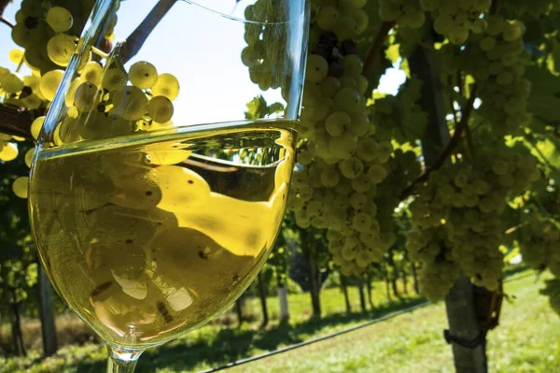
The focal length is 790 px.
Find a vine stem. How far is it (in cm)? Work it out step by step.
Position in the image: (447, 148)
Endpoints: (402, 199), (475, 87)
Size in pixels = √((475 - 402)² + (199 - 87)²) = 134 px
Physical size ≈ 12.1 cm
Depth = focal length × physical size / size in pixels = 790 × 12.1 / 134 = 71.3 cm
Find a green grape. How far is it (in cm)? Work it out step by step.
Position in the image: (130, 103)
Endpoints: (113, 100), (147, 106)
Size in pixels = √((147 - 113)² + (106 - 100)²) = 35 px
Physical size ≈ 1.7 cm
Depth = focal length × physical size / size in pixels = 790 × 1.7 / 35 = 38.4 cm
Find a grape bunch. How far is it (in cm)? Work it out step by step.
Position in the image: (467, 218)
Endpoints: (426, 294), (508, 150)
Size in pixels = √((508 - 426)² + (294 - 150)²) = 166 px
Physical size ≈ 15.0 cm
Depth = focal length × physical size / size in pixels = 790 × 15.0 / 166 = 71.4 cm
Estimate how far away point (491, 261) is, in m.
0.722
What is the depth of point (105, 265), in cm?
39.4
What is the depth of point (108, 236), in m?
0.393
